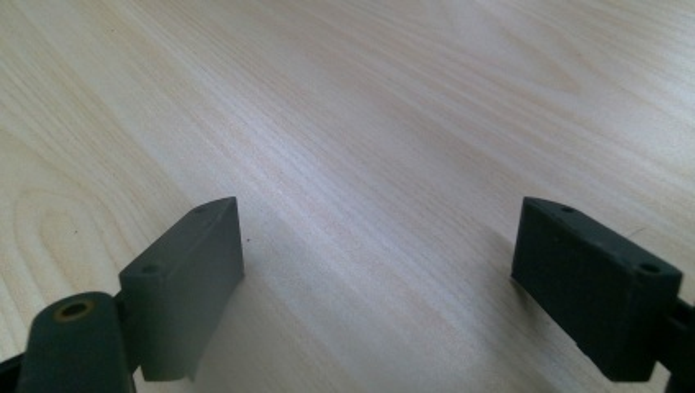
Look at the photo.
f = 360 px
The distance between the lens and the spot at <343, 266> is 10.4 cm.
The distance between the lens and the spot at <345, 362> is 9.1 cm.
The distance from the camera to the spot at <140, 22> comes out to 15.8 cm.
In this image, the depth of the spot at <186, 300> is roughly 6.5 cm.
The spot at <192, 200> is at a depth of 11.4 cm.
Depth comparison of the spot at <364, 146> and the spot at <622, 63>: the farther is the spot at <622, 63>.
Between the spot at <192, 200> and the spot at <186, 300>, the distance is 5.6 cm.
